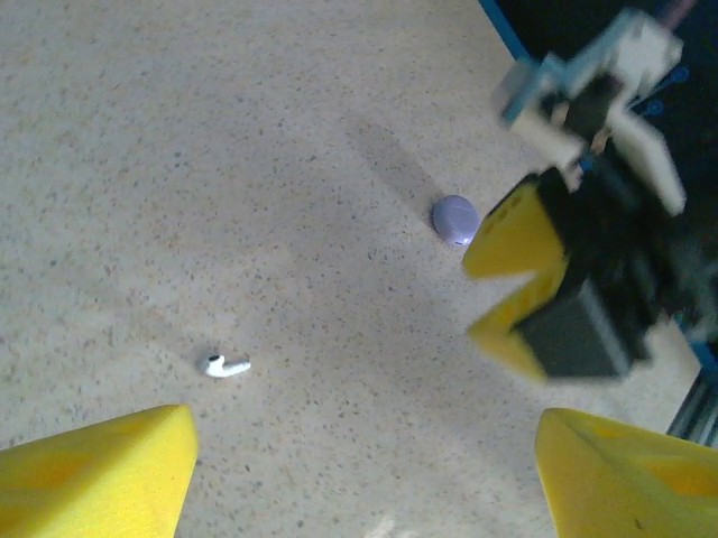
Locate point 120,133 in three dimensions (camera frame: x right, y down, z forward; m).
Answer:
(-0.164, -0.092, 0.298)

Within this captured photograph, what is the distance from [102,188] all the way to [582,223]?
29.2 centimetres

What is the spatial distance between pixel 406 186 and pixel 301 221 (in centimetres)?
12.2

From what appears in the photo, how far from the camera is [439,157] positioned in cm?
45.3

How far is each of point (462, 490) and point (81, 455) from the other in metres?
0.32

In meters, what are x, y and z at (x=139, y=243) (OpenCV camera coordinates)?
(-0.141, -0.016, 0.279)

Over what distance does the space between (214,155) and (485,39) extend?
0.44m

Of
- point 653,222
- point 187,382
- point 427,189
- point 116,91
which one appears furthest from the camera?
point 427,189

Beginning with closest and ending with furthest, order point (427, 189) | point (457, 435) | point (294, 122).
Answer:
point (457, 435), point (294, 122), point (427, 189)

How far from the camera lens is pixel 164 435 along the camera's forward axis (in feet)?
0.27

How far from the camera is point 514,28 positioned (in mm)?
649

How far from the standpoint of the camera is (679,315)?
17.3 cm

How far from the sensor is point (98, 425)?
78 millimetres

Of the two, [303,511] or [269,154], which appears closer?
[303,511]

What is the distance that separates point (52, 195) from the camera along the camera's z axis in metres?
0.26

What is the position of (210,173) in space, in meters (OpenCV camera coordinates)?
(-0.109, -0.070, 0.320)

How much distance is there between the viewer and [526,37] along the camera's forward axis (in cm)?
64.2

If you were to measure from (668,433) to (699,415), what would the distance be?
8.7 cm

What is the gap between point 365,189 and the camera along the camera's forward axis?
38.8 centimetres

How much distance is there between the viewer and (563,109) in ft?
0.53

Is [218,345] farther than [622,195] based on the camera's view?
Yes

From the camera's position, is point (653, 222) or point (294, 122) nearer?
point (653, 222)

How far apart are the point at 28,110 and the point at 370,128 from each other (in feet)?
0.87
